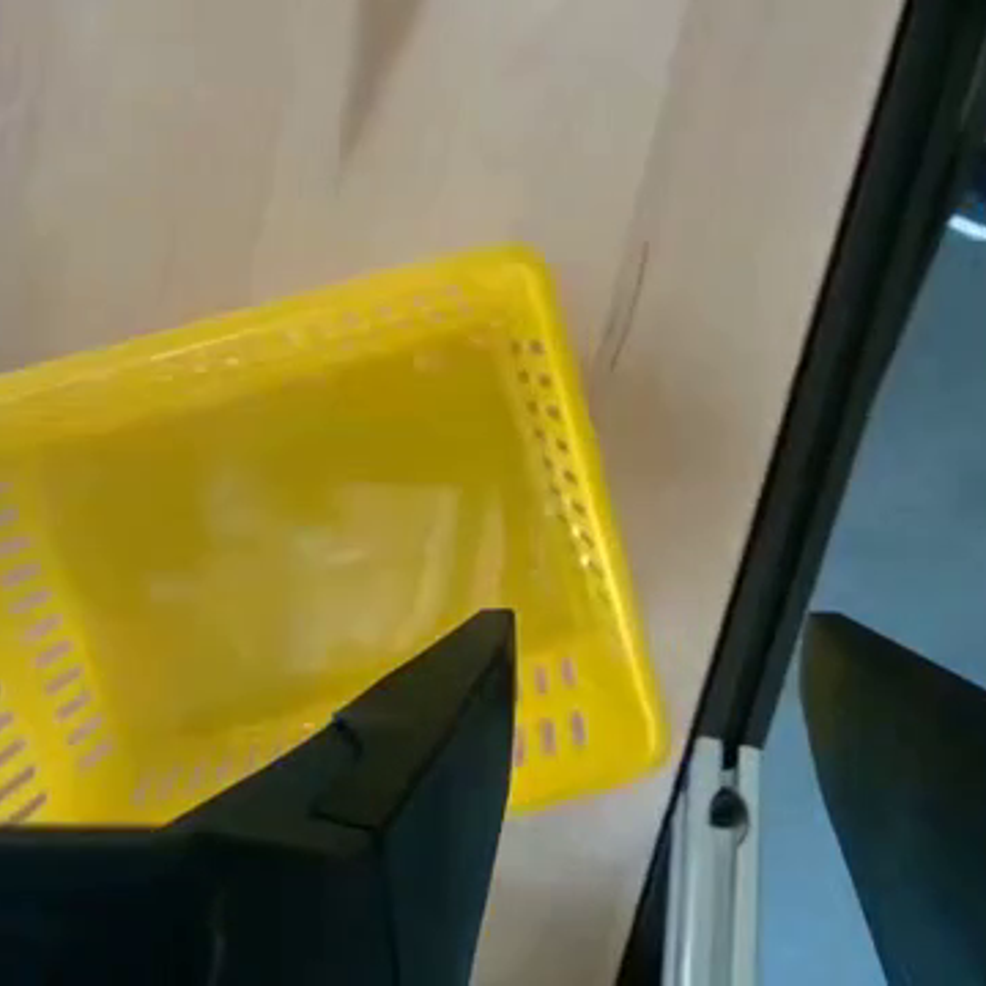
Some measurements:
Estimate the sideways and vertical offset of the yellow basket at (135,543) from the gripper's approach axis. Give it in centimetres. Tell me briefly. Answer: Go 12.8 centimetres to the left and 3.2 centimetres down.
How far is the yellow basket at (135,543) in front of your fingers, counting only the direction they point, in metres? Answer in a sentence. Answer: Only counting the approach direction, the yellow basket at (135,543) is forward of the fingertip plane by 0.112 metres.
